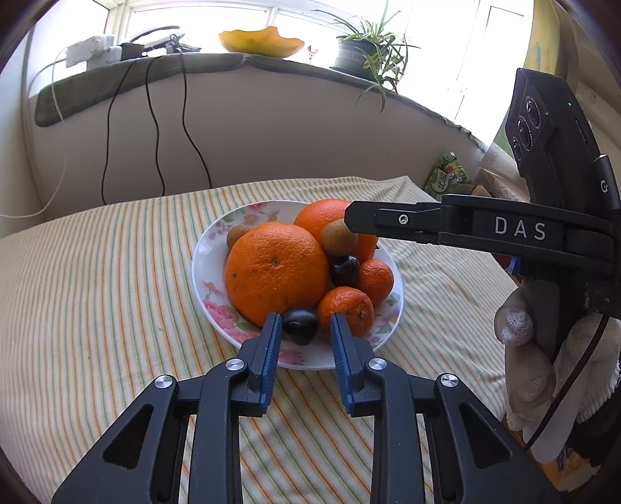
distance camera the point at x=314, y=189
[centimeters] Tell me briefly. -> The point at x=314, y=189 sits about 34.9 cm away.
In this picture, how far from the camera is the point at x=175, y=98 (centimeters)? Tell me briefly. -> Maybe 29.2 cm.
The point at x=363, y=279 to the point at x=175, y=98, how far (centimeters)? Tell me briefly. -> It's about 40.7 cm.
For this image, determine the depth of the point at x=221, y=206. [centimeters] Tell me briefly. -> It's roughly 27.6 cm from the lens.
